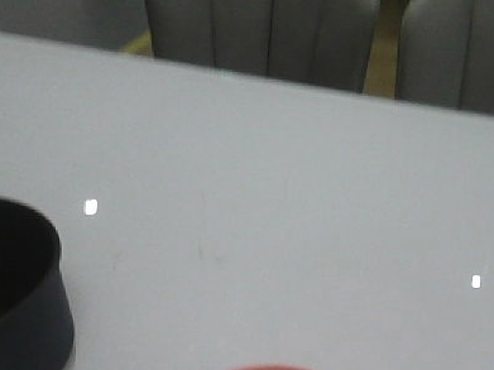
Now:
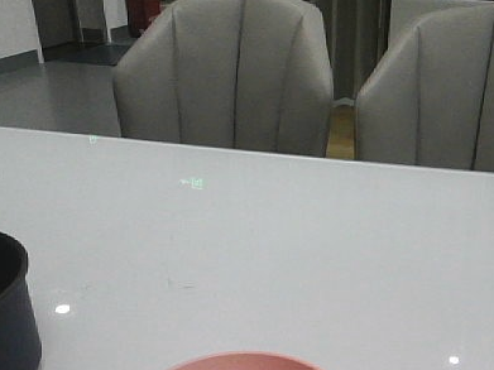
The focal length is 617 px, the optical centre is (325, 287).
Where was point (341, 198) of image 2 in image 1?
[380, 151]
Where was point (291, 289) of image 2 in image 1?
[323, 267]
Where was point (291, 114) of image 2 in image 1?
[330, 31]
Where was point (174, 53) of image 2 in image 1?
out of view
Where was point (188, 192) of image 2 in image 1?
[220, 136]
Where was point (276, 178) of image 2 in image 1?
[312, 121]
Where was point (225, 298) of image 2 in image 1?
[256, 274]
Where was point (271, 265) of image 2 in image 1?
[303, 235]
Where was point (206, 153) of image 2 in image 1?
[239, 84]
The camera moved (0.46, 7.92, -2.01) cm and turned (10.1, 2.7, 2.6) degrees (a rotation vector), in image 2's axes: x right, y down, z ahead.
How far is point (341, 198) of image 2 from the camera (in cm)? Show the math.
In image 1: (380, 151)
Lens distortion: small
Corrected for the turn = (380, 151) rotated by (-10.1, -2.7, -2.6) degrees = (346, 260)
Shift in y = 260 - 198 = 62 px
Pixels from centre = 260 - 287 = -27 px
Depth = (focal length * move down - pixels from centre * move ahead) / shift = (617 * 7.92 - (-27) * (-2.01)) / 62 = (4886.64 - 54.27) / 62 = 4832.37 / 62 = 77.9 cm
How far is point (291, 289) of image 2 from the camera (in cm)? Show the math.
In image 1: (323, 267)
Lens distortion: small
Corrected for the turn = (323, 267) rotated by (-10.1, -2.7, -2.6) degrees = (295, 377)
Shift in y = 377 - 289 = 88 px
Pixels from centre = 377 - 287 = 90 px
Depth = (focal length * move down - pixels from centre * move ahead) / shift = (617 * 7.92 - 90 * (-2.01)) / 88 = (4886.64 - (-180.9)) / 88 = 5067.54 / 88 = 57.6 cm
